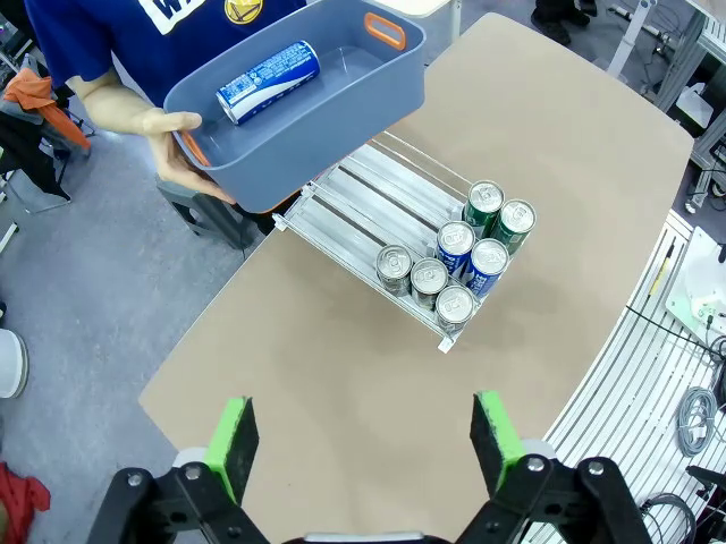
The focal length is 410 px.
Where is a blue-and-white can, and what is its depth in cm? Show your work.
Location: (488, 261)
Endpoints: (469, 256), (498, 276)
Size in the image = √((498 - 469)² + (276 - 256)²) = 35 px
Physical size ≈ 4.8 cm
Depth = focal length × physical size / size in the image = 410 × 4.8 / 35 = 56.2 cm
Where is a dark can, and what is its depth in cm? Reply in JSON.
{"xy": [517, 218], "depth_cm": 54.3}
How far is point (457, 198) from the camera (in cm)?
71.0
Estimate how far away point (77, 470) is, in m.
1.48
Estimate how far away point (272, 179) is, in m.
0.43
